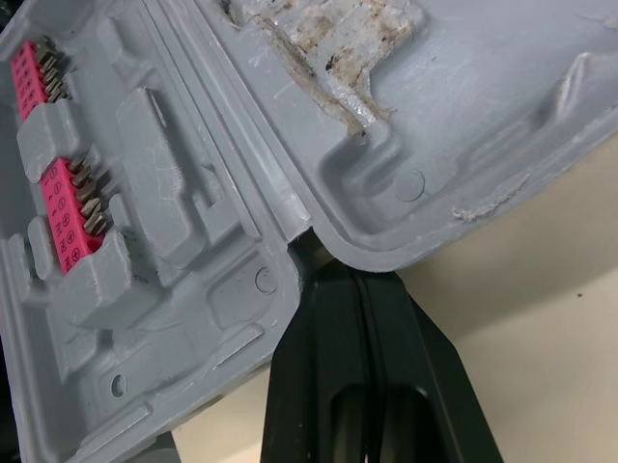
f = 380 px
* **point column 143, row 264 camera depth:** 5.2 inches
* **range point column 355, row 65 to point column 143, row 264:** 3.7 inches
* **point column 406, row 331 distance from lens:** 2.6 inches
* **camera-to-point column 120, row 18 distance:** 6.7 inches
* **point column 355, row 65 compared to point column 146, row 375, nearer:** point column 355, row 65
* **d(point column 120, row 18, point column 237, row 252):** 5.2 inches
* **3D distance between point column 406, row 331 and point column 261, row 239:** 1.7 inches
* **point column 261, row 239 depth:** 3.6 inches
